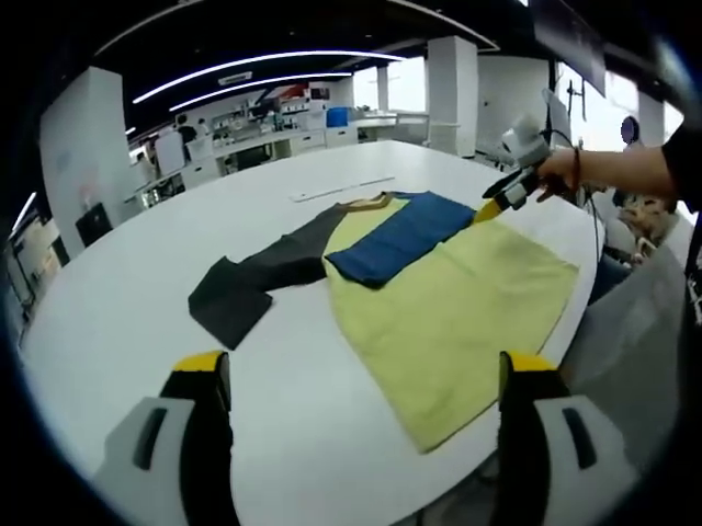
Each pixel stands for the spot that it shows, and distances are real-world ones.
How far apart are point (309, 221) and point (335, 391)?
1.080ft

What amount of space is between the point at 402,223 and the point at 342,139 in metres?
2.41

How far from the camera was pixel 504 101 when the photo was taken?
3209 mm

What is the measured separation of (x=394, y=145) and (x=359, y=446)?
4.084ft

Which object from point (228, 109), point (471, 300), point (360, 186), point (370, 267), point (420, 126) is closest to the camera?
point (471, 300)

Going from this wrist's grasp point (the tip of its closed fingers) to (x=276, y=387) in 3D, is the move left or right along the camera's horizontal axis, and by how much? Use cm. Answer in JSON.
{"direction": "left", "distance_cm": 8.0}

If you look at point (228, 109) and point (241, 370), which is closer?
point (241, 370)

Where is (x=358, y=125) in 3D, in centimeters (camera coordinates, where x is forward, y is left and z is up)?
(251.2, 4.1, 164.4)

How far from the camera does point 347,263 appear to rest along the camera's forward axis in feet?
1.04

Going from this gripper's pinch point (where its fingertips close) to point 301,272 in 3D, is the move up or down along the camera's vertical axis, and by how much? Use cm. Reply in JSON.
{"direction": "up", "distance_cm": 3.2}

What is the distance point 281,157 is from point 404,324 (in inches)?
113.10

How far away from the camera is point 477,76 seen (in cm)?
304.4

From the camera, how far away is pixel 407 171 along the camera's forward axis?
704 mm

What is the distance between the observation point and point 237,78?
412.7 centimetres

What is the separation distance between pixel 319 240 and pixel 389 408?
0.936 feet

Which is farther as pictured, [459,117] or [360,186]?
[459,117]

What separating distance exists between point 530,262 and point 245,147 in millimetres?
2520

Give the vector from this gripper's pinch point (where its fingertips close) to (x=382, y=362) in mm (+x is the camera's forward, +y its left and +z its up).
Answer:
(88, -23, -51)

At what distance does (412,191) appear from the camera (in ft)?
1.86

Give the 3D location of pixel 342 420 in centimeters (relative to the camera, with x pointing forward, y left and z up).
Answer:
(16.5, 1.6, -13.9)

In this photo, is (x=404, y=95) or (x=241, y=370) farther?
(x=404, y=95)

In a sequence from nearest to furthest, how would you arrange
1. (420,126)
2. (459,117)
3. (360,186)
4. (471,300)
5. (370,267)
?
(471,300) → (370,267) → (360,186) → (420,126) → (459,117)

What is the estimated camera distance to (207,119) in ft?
14.47

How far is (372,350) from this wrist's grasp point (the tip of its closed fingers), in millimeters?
109

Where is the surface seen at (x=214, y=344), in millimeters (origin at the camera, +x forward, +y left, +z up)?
(226, 178, -104)

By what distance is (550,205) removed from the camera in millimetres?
498

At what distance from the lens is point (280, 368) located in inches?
8.17
